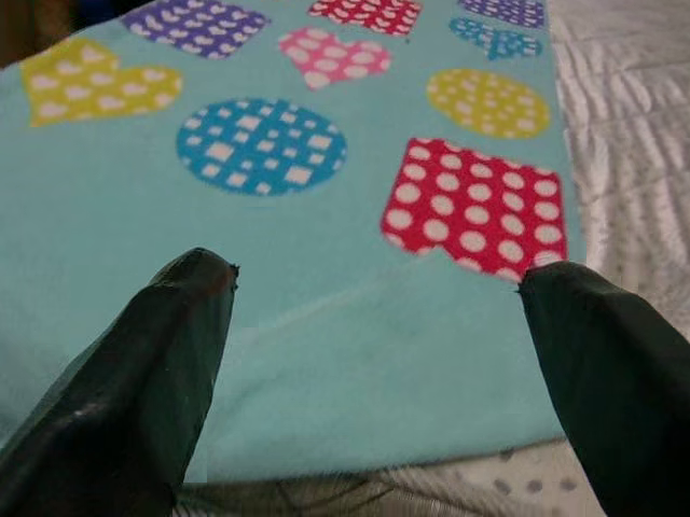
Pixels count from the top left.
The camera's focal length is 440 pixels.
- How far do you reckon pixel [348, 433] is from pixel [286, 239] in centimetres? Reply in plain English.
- ~13.1 centimetres
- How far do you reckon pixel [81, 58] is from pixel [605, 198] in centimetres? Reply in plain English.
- ~47.5 centimetres
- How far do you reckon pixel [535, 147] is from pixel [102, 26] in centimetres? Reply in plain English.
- ~42.4 centimetres
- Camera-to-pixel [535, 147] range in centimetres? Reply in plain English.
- The depth is 40.9 centimetres.
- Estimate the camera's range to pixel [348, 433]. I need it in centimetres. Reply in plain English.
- Roughly 20.2 centimetres from the viewpoint.
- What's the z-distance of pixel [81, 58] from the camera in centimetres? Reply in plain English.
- About 39.3 centimetres.
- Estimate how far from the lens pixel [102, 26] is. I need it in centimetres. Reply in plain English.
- Roughly 42.1 centimetres.
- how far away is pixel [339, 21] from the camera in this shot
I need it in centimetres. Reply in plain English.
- 54.1 centimetres, roughly.
